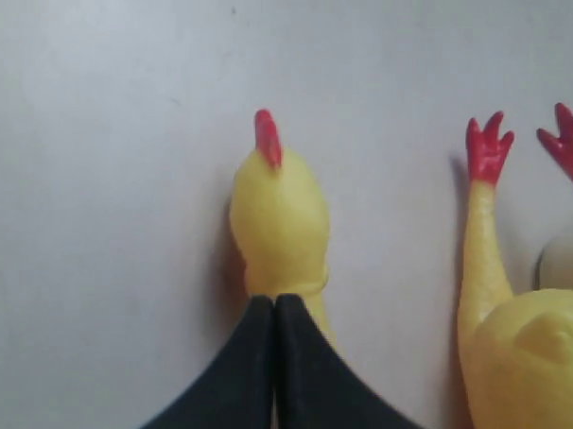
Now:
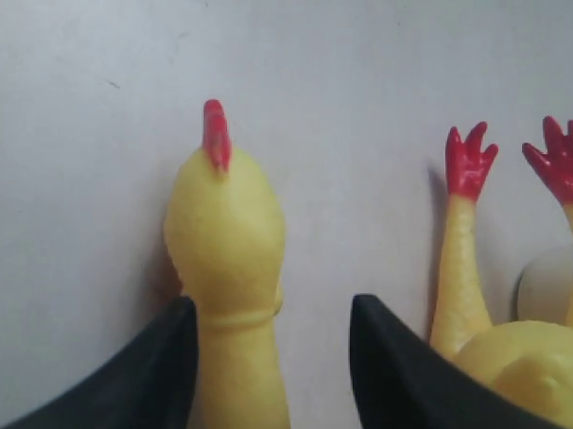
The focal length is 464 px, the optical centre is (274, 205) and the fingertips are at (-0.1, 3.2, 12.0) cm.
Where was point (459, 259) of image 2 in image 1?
[481, 238]
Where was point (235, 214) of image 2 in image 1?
[289, 203]
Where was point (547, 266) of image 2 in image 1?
[566, 243]
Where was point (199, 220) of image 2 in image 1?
[261, 210]
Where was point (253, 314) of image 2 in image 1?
[306, 285]
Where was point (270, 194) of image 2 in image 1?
[316, 184]
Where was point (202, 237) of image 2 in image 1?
[264, 223]
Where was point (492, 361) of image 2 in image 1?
[512, 323]
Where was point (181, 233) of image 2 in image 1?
[246, 222]
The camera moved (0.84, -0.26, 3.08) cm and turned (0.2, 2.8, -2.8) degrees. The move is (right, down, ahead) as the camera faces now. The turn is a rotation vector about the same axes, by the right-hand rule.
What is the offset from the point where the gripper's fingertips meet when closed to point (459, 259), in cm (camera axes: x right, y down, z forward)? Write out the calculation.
In image 1: (481, 238)
Lens distortion: small
Corrected for the turn = (481, 238) rotated by (-0.2, -2.8, 2.8) degrees = (453, 248)
Shift in y = 248 − 259 = -11 px
Pixels from centre = 248 − 205 = 43 px
Depth = (focal length × move down − pixels from centre × move ahead) / shift = (464 × (-0.26) − 43 × 3.08) / (-11) = (-120.64 − 132.44) / (-11) = -253.08 / (-11) = 23.0 cm
Right of the camera = (x − centre x) × depth / focal length = (459 − 274) × 23.0 / 464 = 9.2 cm
Down from the camera = (y − centre y) × depth / focal length = (259 − 205) × 23.0 / 464 = 2.7 cm
From the fingertips = (right, down, depth) − fingertips = (9.2, 2.7, 23.0) − (-0.1, 3.2, 12.0) = (9.3, -0.5, 11.0) cm
Would closing now pinch that exact spot? no
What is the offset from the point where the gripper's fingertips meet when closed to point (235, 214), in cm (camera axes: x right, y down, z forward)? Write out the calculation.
In image 1: (289, 203)
Lens distortion: small
Corrected for the turn = (289, 203) rotated by (-0.2, -2.8, 2.8) degrees = (266, 205)
Shift in x = 266 − 235 = 31 px
Pixels from centre = 266 − 274 = -8 px
Depth = (focal length × move right − pixels from centre × move ahead) / shift = (464 × 0.84 − (-8) × 3.08) / 31 = (389.76 − (-24.64)) / 31 = 414.4 / 31 = 13.4 cm
Right of the camera = (x − centre x) × depth / focal length = (235 − 274) × 13.4 / 464 = -1.1 cm
Down from the camera = (y − centre y) × depth / focal length = (214 − 205) × 13.4 / 464 = 0.3 cm
From the fingertips = (right, down, depth) − fingertips = (-1.1, 0.3, 13.4) − (-0.1, 3.2, 12.0) = (-1.0, -2.9, 1.4) cm
Would closing now pinch that exact spot? no
